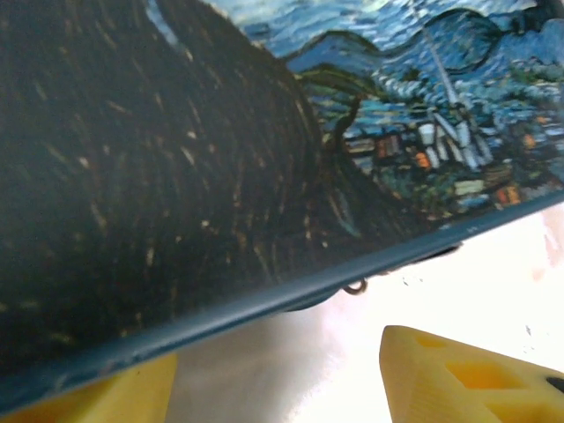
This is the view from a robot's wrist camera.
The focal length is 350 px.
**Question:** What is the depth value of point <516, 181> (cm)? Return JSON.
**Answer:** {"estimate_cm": 6.7}

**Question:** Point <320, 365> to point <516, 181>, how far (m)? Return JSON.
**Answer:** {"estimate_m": 0.085}

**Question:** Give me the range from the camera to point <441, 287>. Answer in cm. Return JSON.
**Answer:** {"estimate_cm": 15.4}

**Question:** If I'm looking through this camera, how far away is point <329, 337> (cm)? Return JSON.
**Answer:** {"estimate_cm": 12.4}

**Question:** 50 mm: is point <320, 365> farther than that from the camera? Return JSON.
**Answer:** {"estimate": true}

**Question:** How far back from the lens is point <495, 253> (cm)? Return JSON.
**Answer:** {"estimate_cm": 17.8}

